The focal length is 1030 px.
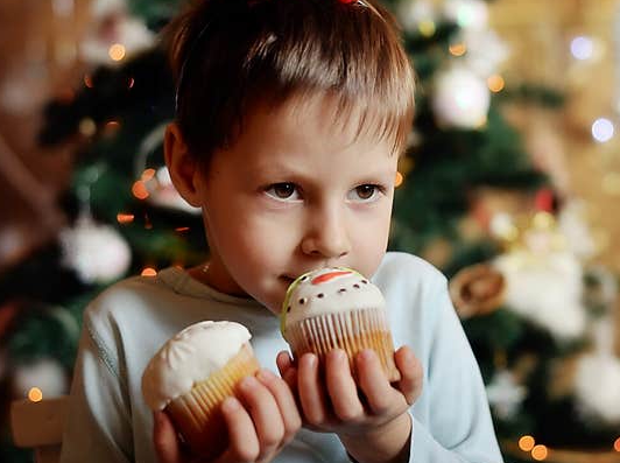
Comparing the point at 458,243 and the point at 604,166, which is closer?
the point at 458,243

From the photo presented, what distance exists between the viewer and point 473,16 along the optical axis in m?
1.99

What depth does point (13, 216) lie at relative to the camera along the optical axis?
2.92 metres

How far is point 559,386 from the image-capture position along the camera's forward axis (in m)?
2.63

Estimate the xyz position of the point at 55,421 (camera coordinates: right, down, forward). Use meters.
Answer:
(-0.24, 0.18, 1.01)

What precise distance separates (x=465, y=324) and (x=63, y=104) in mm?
858

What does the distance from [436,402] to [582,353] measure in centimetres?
141

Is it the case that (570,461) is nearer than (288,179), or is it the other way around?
(288,179)

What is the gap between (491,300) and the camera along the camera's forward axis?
6.15 ft

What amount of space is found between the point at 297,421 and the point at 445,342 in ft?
0.92

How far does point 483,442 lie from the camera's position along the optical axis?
0.96 metres

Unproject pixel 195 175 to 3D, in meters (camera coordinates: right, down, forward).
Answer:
(-0.10, -0.05, 0.93)

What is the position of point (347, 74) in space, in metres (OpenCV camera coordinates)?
(0.03, -0.13, 0.85)

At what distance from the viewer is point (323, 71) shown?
85cm

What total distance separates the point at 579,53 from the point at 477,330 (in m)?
1.03

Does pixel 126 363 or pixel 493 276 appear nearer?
pixel 126 363

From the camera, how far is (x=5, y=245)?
9.64 ft

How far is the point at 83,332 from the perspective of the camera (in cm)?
99

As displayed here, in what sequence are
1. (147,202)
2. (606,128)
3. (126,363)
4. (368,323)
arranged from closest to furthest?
1. (368,323)
2. (126,363)
3. (147,202)
4. (606,128)

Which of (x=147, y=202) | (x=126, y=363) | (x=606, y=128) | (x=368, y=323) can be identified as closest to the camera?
(x=368, y=323)

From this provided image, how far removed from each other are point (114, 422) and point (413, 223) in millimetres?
1044

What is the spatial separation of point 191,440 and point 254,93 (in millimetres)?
281

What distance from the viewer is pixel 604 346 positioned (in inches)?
90.4
